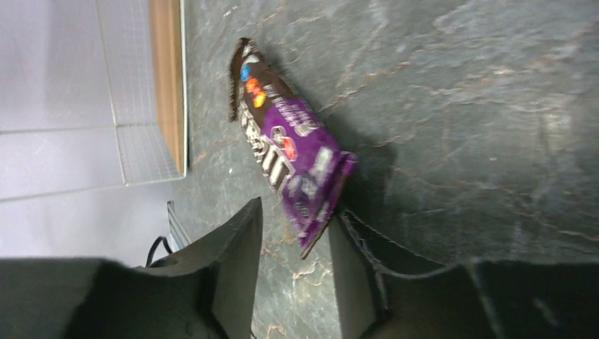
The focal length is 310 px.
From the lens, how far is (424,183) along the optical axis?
10.7cm

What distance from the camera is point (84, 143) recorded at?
0.593 metres

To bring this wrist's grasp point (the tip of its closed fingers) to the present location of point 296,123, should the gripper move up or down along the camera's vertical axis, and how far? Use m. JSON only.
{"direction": "up", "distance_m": 0.038}

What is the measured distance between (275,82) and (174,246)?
2.040ft

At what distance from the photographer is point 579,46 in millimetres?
67

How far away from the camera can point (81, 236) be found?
62.2cm

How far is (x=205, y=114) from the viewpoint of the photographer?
0.327 m

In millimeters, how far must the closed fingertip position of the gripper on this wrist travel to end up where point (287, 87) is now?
59

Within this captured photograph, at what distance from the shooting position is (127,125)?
1.808 ft

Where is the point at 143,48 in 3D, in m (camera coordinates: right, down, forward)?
(-0.306, -0.243, 0.601)

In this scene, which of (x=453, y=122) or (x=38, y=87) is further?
(x=38, y=87)

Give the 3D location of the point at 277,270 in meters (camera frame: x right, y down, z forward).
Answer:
(-0.015, 0.074, 0.227)

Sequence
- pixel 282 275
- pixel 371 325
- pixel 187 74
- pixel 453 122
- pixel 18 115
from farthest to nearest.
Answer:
pixel 18 115
pixel 187 74
pixel 282 275
pixel 453 122
pixel 371 325

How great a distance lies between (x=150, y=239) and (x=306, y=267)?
0.620m

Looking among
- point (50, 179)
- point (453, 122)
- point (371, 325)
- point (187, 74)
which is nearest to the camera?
point (371, 325)

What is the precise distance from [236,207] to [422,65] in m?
0.219

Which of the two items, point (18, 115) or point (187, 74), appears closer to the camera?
point (187, 74)

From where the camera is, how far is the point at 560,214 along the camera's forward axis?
0.075 meters

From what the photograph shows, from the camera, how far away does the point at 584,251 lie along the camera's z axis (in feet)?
0.236

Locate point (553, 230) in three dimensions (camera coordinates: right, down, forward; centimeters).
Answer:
(6.4, 1.5, 7.6)

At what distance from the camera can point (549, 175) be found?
0.247 ft

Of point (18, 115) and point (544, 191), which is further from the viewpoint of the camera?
point (18, 115)

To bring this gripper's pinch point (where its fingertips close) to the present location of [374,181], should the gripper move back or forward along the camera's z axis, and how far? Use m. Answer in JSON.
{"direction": "back", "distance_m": 0.022}

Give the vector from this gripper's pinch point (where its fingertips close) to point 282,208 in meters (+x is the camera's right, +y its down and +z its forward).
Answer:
(-0.009, 0.009, 0.055)

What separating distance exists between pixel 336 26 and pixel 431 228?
0.093 metres
